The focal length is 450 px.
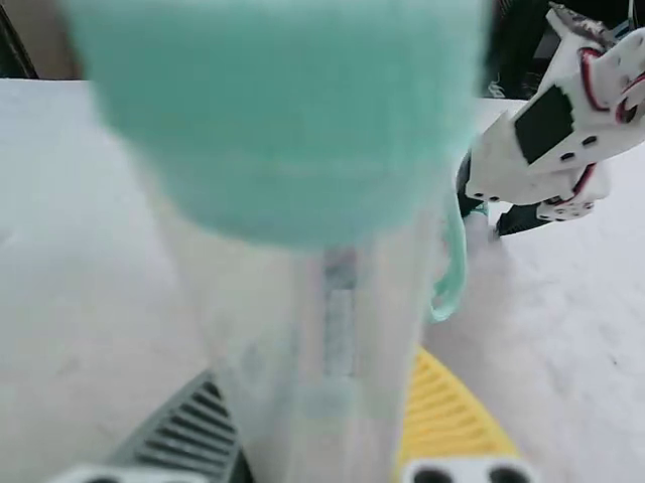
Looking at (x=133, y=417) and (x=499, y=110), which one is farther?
(x=499, y=110)

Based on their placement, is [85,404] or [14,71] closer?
[85,404]

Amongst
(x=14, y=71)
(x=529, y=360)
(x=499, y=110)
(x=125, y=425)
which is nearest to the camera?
(x=125, y=425)

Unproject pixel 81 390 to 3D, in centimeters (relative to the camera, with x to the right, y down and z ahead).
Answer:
(-11.8, 7.4, 22.3)

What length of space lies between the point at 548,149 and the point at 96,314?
0.253 metres

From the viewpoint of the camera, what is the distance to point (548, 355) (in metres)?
0.266

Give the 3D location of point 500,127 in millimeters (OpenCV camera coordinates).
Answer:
(98, -62, 249)

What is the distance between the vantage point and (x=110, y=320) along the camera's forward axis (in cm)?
25.2

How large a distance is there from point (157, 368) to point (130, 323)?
3.4 centimetres

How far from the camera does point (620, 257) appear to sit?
12.99 inches

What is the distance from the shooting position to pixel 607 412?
0.800 ft

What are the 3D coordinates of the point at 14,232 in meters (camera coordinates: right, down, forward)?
(-0.194, -0.005, 0.288)

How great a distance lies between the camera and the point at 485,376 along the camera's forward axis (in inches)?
9.87

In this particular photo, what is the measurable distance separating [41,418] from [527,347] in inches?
10.16

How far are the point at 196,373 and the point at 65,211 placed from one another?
0.155 metres

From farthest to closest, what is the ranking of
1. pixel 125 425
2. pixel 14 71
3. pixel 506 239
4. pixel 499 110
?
pixel 14 71
pixel 499 110
pixel 506 239
pixel 125 425

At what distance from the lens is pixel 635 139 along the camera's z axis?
205 mm

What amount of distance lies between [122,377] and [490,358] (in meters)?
0.198

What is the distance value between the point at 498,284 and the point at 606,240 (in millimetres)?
108

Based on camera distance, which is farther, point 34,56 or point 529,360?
point 34,56

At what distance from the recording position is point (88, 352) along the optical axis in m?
0.237

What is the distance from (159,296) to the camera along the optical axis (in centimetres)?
26.6

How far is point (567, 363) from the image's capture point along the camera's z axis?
0.263 meters
